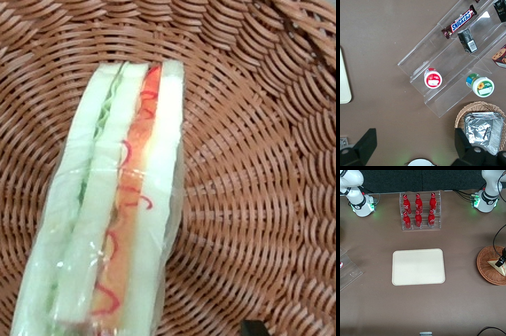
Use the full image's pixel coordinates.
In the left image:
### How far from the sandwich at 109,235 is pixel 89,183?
2.3 cm

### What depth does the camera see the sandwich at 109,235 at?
16.2 cm

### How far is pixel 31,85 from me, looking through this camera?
25.0 cm

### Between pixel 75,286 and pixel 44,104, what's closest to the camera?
Pixel 75,286

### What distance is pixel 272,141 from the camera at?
25.3 cm

